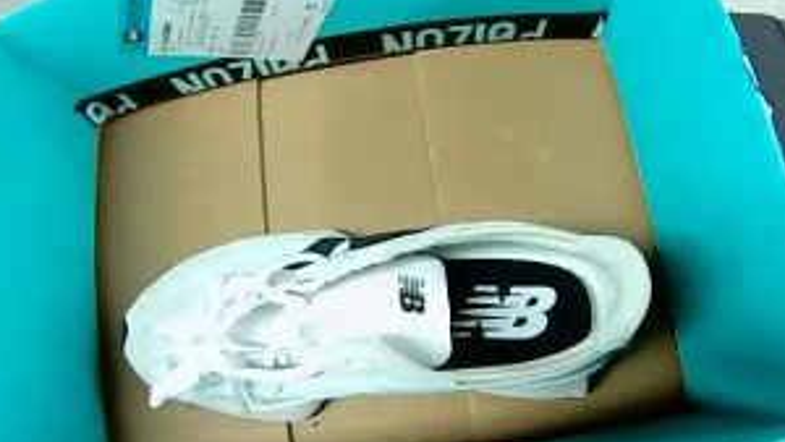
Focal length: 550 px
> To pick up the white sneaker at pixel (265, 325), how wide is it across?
7.3 cm
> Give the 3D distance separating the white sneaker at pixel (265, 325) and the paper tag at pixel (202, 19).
19.4 cm
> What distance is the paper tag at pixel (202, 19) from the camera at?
27.7 cm
